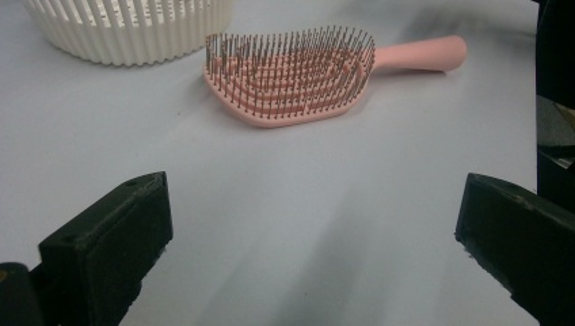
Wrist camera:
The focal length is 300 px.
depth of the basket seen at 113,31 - 0.18 m
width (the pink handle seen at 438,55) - 0.02 m
